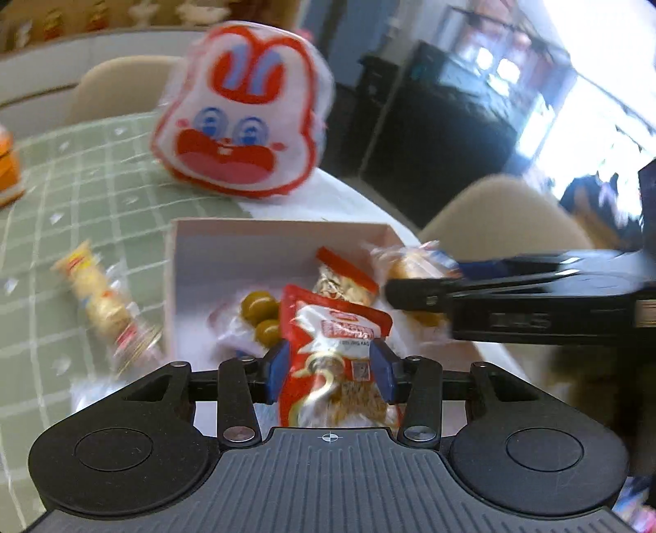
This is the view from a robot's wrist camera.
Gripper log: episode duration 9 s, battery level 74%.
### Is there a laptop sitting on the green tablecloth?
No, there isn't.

### How far from the camera would you say the red packet @ 334,357 is?
13.9 cm

### Guess how far the spot at 220,304 is from the lens.
24.1 cm

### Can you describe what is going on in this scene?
A black gripper is reaching toward an open, pale box holding several packaged snacks, including a red packet and a clear pouch of green balls. The box sits on a table with a green checked cloth, with another wrapped item to the left and a cartoon-faced plush or bag behind it. Beige chairs and a second dark robotic arm or gripper are also visible.

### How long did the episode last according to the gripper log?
The episode lasted 9 s.

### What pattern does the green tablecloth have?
A grid of pale lines.

### In this picture, how far from the camera is the green-ball pouch @ 260,314?
21.8 cm

